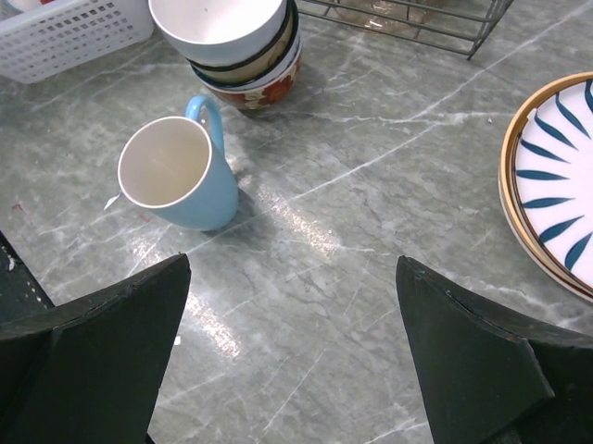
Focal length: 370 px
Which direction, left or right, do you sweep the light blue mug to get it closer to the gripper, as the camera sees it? right
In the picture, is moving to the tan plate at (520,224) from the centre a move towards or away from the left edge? away from
